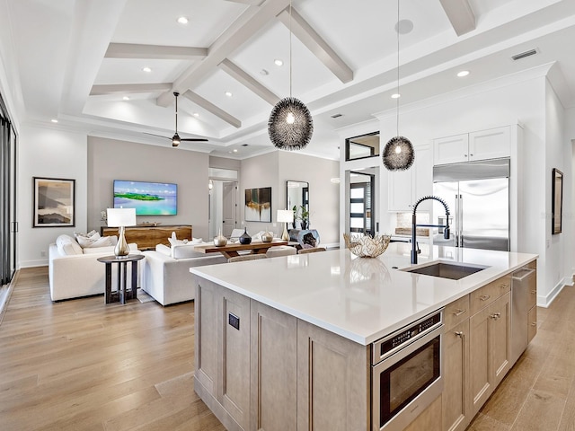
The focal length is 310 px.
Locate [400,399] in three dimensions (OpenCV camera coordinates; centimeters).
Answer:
(45, 73, 121)

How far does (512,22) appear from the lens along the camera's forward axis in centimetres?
320

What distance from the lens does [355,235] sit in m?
2.76

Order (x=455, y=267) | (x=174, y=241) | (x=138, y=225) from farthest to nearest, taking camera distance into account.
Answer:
(x=138, y=225), (x=174, y=241), (x=455, y=267)

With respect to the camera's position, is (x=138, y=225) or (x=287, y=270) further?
(x=138, y=225)

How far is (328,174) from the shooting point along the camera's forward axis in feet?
34.3

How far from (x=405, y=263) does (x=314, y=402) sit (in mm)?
1457

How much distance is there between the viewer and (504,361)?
217cm

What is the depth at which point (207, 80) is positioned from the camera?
19.9ft

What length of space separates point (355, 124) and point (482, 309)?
5434mm

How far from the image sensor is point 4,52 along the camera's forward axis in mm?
3660

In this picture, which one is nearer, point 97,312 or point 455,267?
point 455,267

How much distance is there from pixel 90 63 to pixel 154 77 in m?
1.86

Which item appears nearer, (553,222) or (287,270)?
(287,270)

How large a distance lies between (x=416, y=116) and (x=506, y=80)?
1.35 metres

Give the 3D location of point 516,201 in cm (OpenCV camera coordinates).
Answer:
(309, -19, 414)

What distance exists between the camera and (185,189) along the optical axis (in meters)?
8.83

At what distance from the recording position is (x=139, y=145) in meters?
8.02

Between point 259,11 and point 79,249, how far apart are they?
4246 mm

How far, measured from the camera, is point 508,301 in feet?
7.16

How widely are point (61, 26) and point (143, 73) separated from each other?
98.1 inches

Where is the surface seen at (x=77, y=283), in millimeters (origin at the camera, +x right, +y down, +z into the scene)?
(-2972, 961, 4332)

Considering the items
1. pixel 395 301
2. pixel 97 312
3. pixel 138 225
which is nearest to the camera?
pixel 395 301
